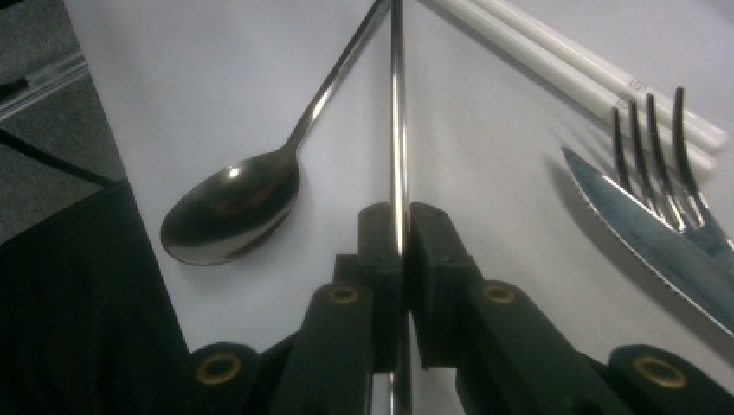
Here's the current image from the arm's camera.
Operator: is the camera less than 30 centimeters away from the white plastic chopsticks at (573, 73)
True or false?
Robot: True.
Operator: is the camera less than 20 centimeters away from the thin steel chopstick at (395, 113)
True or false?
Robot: True.
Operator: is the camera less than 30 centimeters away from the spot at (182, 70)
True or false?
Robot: True.
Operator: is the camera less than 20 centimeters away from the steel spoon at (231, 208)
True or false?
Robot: True.
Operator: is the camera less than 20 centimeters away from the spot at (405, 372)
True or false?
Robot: True.
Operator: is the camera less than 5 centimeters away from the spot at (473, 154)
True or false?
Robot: False.
